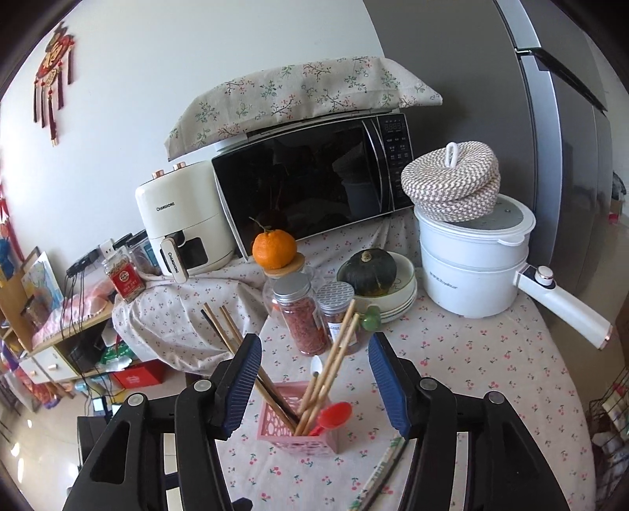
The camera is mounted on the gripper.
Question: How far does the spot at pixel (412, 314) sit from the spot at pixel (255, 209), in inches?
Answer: 15.1

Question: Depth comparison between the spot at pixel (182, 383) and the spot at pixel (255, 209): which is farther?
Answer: spot at pixel (182, 383)

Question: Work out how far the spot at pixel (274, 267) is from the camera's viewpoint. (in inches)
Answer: 17.0

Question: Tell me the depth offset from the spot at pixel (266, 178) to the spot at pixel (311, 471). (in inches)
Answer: -8.7

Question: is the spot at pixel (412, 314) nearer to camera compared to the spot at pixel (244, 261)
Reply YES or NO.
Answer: YES

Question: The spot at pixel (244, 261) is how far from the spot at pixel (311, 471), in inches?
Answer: 19.9

